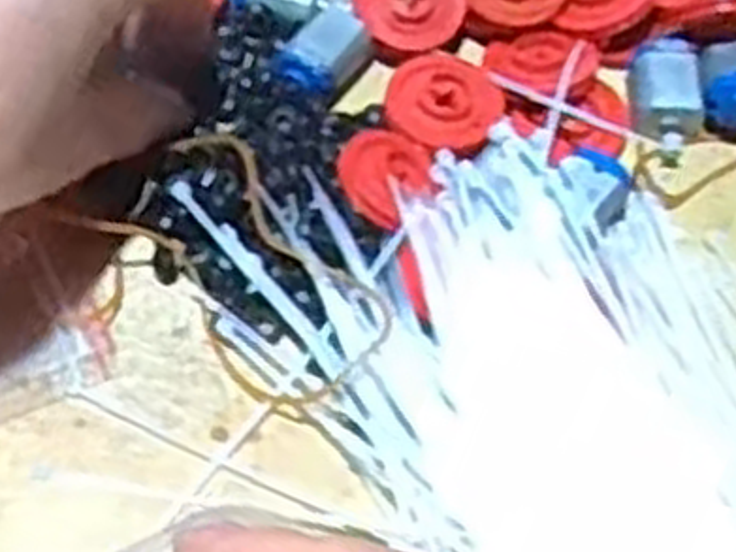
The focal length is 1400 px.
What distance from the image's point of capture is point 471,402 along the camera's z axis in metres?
0.359

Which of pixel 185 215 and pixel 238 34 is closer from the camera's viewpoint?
pixel 185 215

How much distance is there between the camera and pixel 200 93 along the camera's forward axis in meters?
0.408

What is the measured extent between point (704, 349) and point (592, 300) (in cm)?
3.3

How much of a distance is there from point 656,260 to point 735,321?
0.085ft

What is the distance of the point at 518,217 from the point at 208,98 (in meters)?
0.098

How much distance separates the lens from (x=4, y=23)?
0.313 meters

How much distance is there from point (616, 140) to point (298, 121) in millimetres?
91

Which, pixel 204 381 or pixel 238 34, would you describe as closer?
pixel 204 381

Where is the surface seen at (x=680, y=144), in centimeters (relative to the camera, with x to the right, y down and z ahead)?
(8.7, -3.7, 41.3)

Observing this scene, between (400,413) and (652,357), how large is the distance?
0.069 meters

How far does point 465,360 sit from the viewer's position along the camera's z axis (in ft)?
1.192

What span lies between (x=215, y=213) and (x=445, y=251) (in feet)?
0.205

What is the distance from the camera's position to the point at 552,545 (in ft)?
1.132

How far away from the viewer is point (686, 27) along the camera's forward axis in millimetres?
422

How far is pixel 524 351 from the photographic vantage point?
0.367 metres

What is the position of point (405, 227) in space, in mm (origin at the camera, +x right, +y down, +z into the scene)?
(9, -13, 373)

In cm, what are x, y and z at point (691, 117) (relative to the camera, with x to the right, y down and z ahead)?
(9.0, -4.4, 41.2)

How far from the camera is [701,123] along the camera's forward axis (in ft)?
1.368

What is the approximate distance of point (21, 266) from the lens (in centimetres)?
37.9
